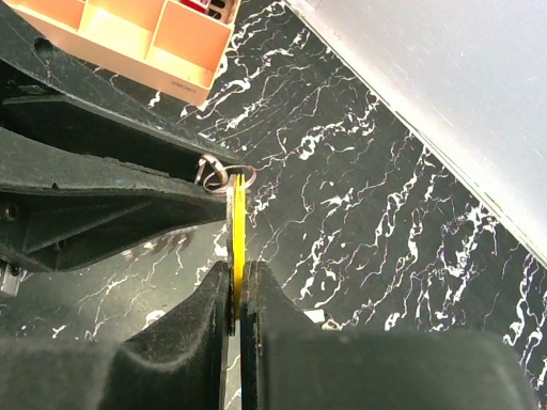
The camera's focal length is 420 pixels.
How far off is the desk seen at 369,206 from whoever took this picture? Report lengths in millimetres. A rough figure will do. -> Around 620 mm.
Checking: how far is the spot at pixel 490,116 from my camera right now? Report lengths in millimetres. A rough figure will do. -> Around 655 mm.
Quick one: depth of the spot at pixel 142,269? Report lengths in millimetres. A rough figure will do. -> Around 462 mm.
